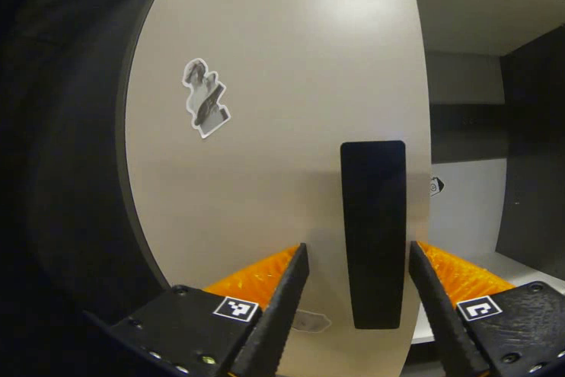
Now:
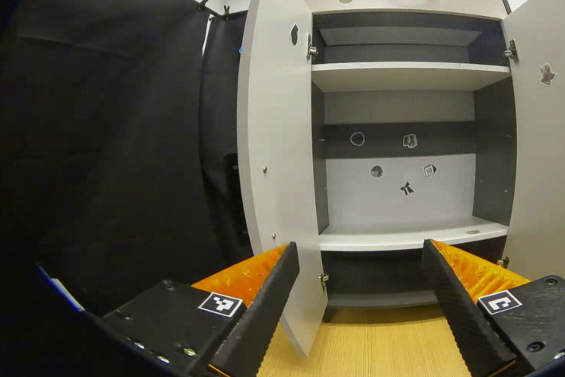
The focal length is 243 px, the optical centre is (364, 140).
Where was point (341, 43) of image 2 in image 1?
out of view
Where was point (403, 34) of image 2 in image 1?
out of view
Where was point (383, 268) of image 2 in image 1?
hidden
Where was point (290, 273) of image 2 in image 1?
on the gripper
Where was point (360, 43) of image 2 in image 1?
out of view
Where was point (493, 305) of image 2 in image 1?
on the gripper
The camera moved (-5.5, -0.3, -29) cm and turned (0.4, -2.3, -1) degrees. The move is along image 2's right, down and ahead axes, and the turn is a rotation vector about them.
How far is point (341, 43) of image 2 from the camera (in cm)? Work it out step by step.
Match in image 1: out of view, so can't triangulate
Depth ≈ 65.6 cm
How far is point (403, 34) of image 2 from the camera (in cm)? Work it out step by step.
Match in image 1: out of view, so can't triangulate
Depth ≈ 59.6 cm
